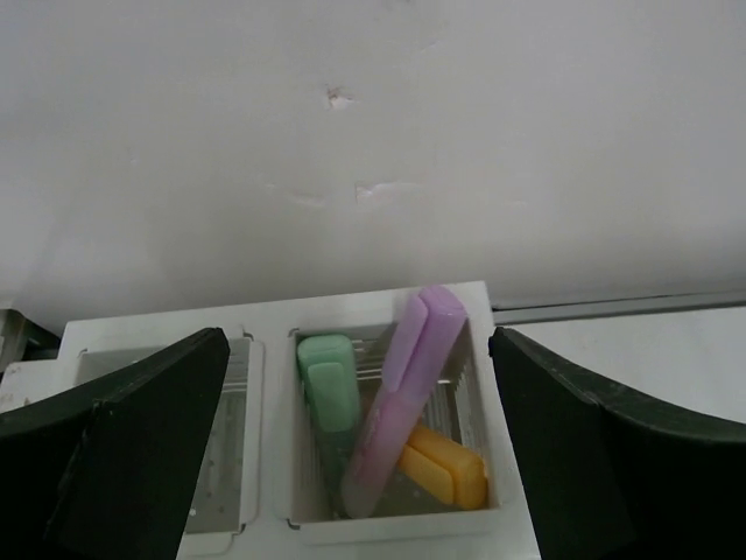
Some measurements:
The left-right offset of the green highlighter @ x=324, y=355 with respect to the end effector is 1.5 cm left.
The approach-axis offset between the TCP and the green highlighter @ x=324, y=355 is 1.5 cm.
